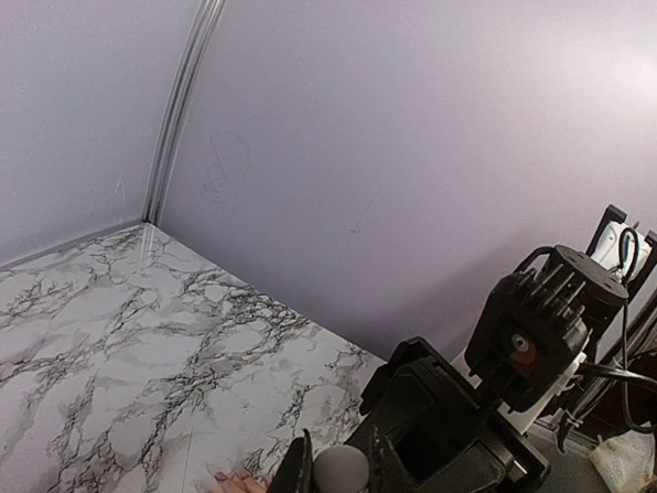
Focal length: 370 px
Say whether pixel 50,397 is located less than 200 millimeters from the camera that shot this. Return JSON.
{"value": false}
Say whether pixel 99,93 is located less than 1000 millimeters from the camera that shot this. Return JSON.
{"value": true}
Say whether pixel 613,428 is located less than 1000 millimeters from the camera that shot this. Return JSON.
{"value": true}
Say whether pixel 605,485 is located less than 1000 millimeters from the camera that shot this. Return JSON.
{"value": true}
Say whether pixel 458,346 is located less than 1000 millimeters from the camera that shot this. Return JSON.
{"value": true}
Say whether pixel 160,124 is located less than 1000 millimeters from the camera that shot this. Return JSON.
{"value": true}
